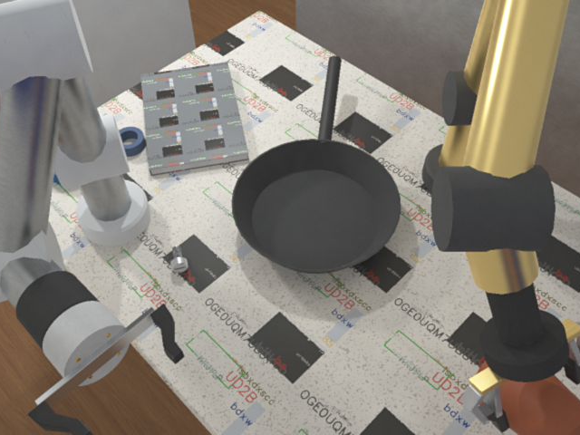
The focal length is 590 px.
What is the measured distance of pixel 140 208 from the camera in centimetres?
84.7

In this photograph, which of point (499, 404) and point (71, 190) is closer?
point (499, 404)

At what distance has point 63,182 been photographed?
73.4cm

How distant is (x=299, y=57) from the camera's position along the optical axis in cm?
110.1

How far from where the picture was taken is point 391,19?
1113 mm

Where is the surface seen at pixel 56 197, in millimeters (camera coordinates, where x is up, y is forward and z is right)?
(32, 907, -364)

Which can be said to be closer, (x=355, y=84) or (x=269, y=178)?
(x=269, y=178)

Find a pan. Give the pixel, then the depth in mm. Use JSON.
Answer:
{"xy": [316, 198], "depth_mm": 895}

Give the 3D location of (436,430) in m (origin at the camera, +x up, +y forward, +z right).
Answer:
(-0.247, 0.694, 0.170)

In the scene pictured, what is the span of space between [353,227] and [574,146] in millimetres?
418

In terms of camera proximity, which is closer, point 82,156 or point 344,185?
point 82,156

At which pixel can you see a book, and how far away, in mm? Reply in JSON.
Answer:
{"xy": [191, 119], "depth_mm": 985}

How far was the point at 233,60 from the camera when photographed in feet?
3.607

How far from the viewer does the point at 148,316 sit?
1.889ft

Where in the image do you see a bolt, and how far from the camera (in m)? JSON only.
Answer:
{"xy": [178, 260], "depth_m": 0.808}

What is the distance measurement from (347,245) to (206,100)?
0.371 m

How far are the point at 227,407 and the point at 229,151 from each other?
406 millimetres

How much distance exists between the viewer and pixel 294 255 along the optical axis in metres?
0.835

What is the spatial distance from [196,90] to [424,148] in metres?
0.402

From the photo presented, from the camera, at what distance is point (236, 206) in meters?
0.843
